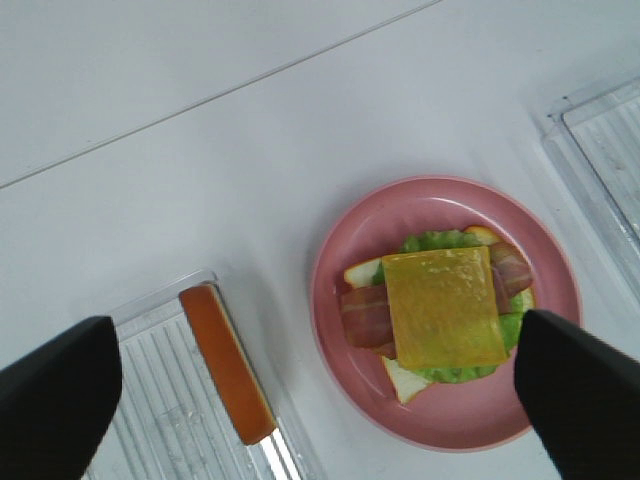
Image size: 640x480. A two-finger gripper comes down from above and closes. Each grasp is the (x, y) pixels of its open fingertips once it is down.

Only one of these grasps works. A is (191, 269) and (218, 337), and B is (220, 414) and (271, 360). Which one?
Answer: B

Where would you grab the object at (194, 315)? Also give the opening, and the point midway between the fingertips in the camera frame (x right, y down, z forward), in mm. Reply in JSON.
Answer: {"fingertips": [[200, 374], [264, 340]], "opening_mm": 43, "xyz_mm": [-52, 85, 301]}

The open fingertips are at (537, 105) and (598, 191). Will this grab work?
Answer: Yes

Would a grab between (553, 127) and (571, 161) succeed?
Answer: No

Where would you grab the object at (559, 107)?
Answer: [[532, 159], [584, 123]]

